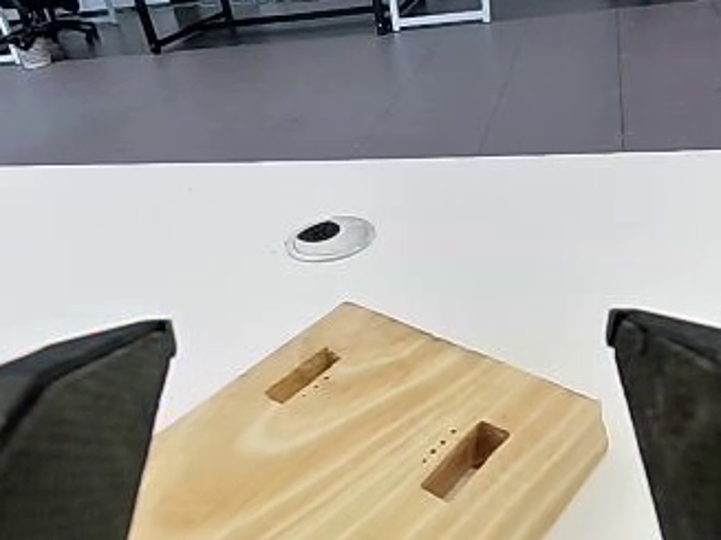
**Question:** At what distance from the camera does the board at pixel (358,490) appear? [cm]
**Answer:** 19.7 centimeters

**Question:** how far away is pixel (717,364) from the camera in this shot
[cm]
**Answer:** 7.0 centimeters

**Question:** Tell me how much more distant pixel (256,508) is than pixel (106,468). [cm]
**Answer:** 11.9 centimeters

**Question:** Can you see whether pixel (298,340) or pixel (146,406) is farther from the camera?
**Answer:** pixel (298,340)

